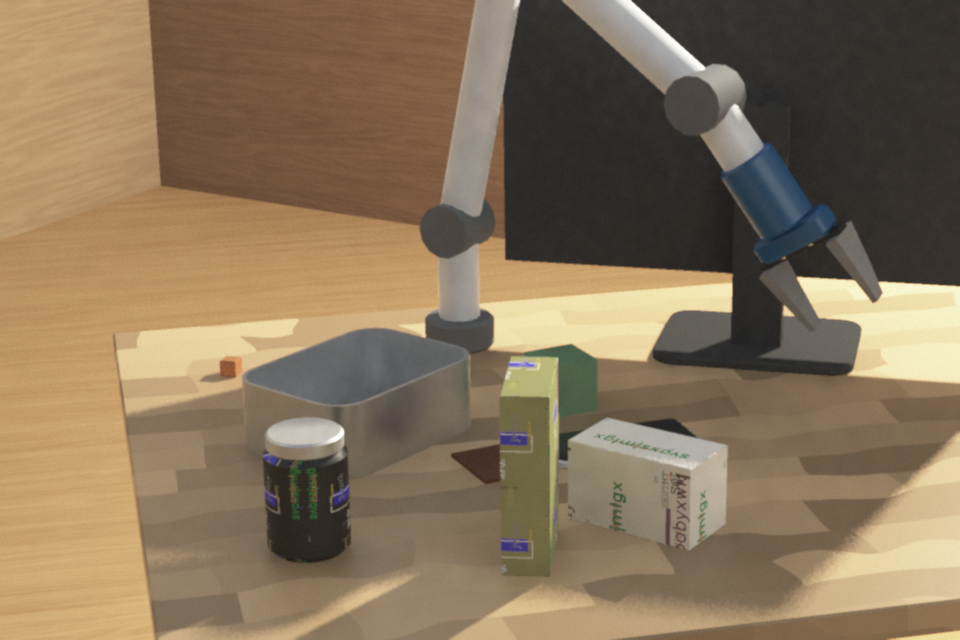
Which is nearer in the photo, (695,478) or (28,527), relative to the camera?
(695,478)

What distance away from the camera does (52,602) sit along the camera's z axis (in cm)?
321.4

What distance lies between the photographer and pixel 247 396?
1938 mm

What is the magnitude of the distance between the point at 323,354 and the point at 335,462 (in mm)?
359

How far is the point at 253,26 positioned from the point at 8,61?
26.28 inches

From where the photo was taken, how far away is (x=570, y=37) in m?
2.182

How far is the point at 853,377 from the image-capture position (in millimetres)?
2140

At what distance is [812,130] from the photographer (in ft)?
7.045

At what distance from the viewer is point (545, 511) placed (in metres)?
1.669

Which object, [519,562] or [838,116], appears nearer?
[519,562]

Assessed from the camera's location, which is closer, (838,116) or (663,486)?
(663,486)

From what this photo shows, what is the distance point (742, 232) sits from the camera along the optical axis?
7.134 feet

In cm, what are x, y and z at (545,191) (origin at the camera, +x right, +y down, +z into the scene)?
(7.4, -14.4, 224.4)

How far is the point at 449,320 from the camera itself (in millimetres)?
2232

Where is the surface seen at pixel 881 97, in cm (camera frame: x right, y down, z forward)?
(42.6, -23.6, 211.8)

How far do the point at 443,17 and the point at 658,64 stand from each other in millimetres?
3166

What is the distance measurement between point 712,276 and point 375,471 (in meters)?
3.009

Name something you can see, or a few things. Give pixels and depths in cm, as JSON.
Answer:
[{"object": "block", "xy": [230, 366], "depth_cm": 216.4}, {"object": "bin", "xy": [359, 378], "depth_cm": 209.5}]
